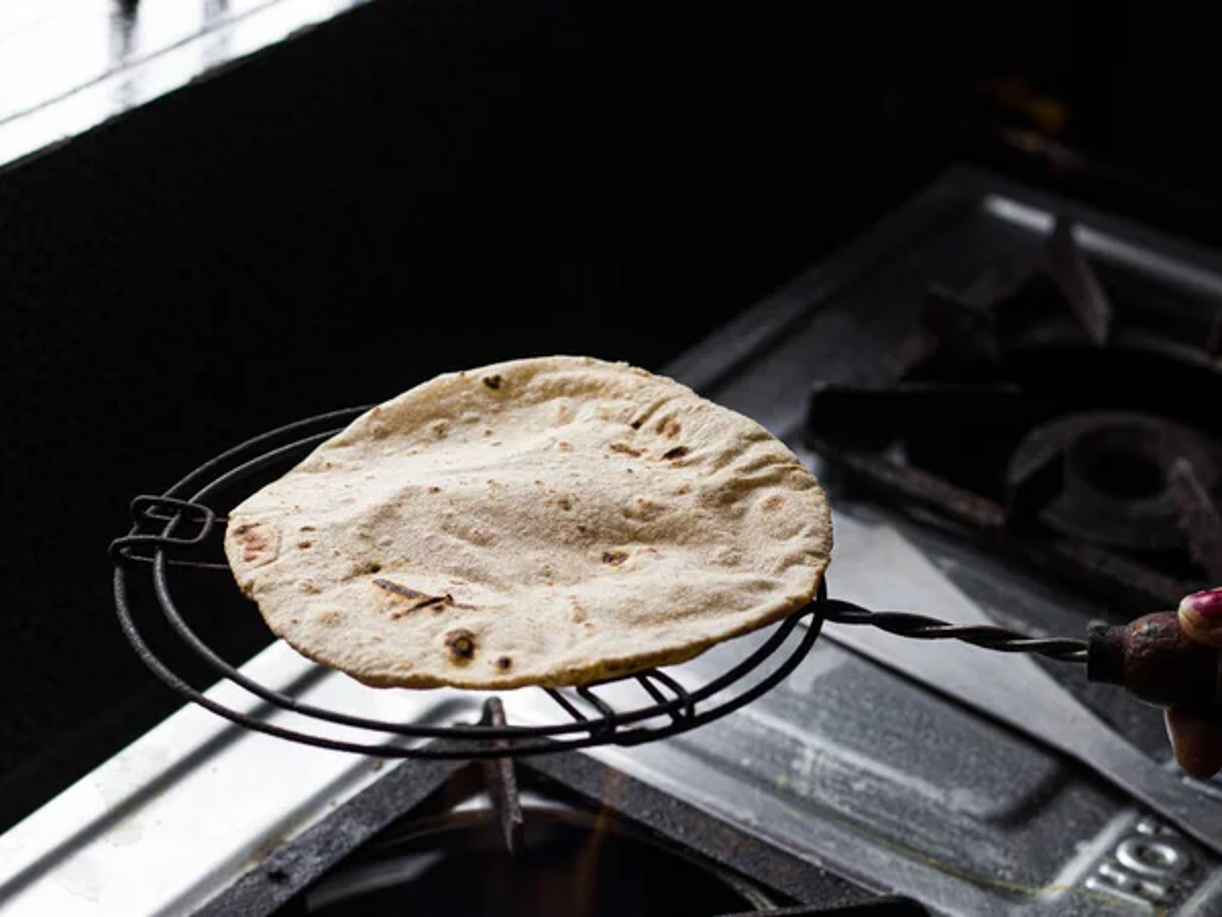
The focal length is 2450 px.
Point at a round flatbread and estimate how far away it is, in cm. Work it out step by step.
Pixel: (530, 532)
Endpoints: (229, 557), (827, 508)
Apparent span = √((827 − 229)² + (557 − 508)²) = 600 px
Physical span ≈ 16.3 cm
Distance from the camera = focal length × physical span ÷ apparent span = 2450 × 16.3 ÷ 600 = 66.6 cm
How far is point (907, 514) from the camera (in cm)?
90.0
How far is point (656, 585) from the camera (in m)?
0.641
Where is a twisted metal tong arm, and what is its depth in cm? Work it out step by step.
Pixel: (954, 632)
Endpoints: (821, 610), (1084, 653)
Apparent span = √((1084 − 821)² + (653 − 610)²) = 266 px
Physical span ≈ 7.0 cm
Distance from the camera = focal length × physical span ÷ apparent span = 2450 × 7.0 ÷ 266 = 64.5 cm
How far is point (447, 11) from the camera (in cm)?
86.4
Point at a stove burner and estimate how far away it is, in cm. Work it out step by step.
Pixel: (1113, 477)
Endpoints: (1007, 471), (1216, 481)
Apparent span = √((1216 − 1007)² + (481 − 471)²) = 209 px
Physical span ≈ 7.8 cm
Distance from the camera = focal length × physical span ÷ apparent span = 2450 × 7.8 ÷ 209 = 91.4 cm
